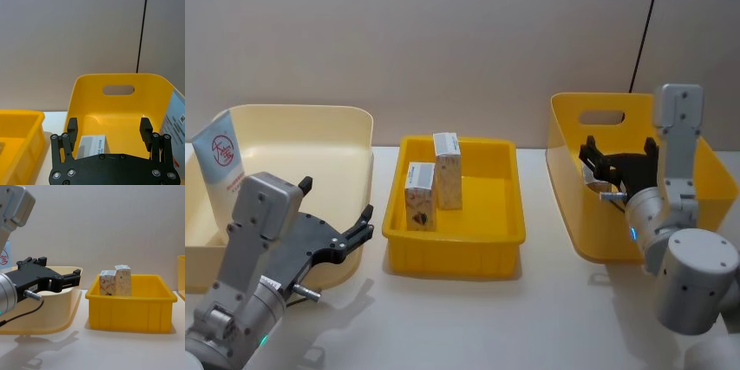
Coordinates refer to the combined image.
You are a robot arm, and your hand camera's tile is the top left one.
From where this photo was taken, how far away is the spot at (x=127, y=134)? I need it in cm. Looks like 36.0 cm.
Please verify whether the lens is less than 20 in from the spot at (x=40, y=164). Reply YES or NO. YES
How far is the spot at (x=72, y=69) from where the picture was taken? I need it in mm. It's roughly 371 mm from the lens.
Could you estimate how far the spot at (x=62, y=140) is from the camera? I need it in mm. The depth is 146 mm.
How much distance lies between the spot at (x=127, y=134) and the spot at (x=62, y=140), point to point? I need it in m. I'd say 0.248 m.
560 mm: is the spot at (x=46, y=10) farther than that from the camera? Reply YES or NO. NO
